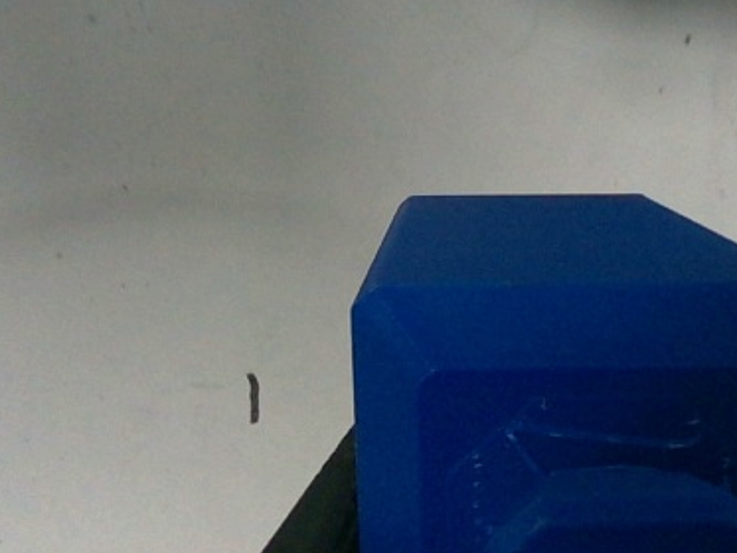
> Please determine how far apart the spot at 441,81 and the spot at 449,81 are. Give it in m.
approx. 0.002 m
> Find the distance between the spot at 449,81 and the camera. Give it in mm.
approx. 225 mm
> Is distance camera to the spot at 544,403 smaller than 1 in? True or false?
false
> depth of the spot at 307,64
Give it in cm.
approx. 22.5 cm
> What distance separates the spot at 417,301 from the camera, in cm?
approx. 7.1 cm
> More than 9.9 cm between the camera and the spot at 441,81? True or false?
true
